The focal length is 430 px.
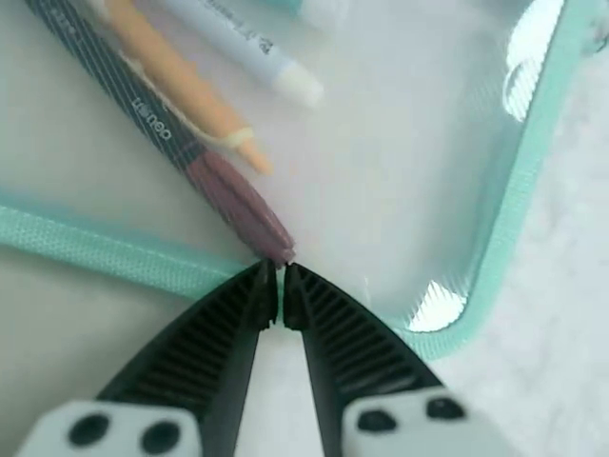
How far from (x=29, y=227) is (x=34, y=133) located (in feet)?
0.109

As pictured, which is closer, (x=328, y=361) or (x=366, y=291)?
(x=328, y=361)

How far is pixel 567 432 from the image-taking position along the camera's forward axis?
151mm

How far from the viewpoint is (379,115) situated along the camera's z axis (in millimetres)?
158

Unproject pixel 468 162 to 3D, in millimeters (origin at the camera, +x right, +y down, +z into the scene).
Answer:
(57, -24, 158)

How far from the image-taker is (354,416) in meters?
0.077

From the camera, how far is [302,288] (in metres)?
0.122

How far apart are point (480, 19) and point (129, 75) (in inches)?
5.09

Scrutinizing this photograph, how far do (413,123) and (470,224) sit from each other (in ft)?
0.139

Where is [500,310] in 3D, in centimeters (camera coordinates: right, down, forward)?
(6.6, 2.9, 15.3)

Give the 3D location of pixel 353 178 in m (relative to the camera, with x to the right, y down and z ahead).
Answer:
(0.015, -0.018, 0.154)

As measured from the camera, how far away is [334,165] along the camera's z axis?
0.154 m

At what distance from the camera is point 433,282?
0.501ft

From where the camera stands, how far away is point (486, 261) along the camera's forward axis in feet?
0.506

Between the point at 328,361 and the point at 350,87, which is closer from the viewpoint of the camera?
the point at 328,361

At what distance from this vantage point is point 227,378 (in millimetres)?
93

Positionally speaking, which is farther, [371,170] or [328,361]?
[371,170]

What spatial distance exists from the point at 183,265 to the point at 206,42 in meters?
0.079

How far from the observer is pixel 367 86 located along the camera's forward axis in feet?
0.519

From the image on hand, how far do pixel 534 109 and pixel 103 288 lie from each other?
166 mm

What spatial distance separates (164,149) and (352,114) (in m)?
0.067
